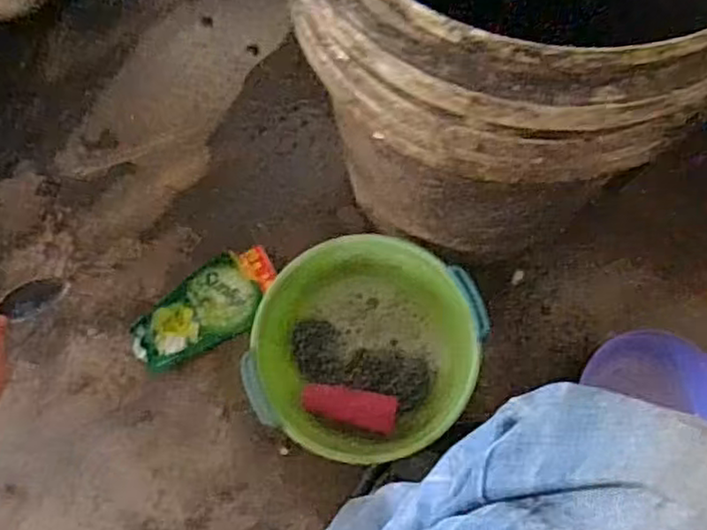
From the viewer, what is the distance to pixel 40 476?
700 millimetres

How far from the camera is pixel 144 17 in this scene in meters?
0.83

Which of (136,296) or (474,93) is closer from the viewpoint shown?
(474,93)

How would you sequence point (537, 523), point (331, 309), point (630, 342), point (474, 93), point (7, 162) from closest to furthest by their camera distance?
point (537, 523) → point (474, 93) → point (630, 342) → point (331, 309) → point (7, 162)

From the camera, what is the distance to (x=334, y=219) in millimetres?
751

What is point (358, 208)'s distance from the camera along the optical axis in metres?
0.74

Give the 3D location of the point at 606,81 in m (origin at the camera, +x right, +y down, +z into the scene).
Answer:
(0.121, -0.088, 0.315)

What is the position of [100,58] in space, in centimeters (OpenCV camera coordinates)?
(-30.4, -24.8, 82.4)

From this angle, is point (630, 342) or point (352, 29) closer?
point (352, 29)

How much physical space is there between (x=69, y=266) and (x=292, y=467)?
33.1cm

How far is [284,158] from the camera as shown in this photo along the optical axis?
2.559 feet

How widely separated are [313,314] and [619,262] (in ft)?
1.14

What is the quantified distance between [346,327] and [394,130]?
0.33m

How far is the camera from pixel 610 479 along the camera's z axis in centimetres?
23.2

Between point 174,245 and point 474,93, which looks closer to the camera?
point 474,93

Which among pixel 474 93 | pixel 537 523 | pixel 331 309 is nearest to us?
pixel 537 523

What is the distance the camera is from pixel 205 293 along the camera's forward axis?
73.6cm

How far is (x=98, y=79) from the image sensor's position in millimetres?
819

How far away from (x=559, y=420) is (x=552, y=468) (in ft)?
0.07

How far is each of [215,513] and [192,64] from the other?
51.1cm

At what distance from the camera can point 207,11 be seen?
2.696ft

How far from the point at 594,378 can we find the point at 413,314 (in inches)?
7.54

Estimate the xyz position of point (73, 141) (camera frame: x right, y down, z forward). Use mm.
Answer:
(-326, -144, 801)
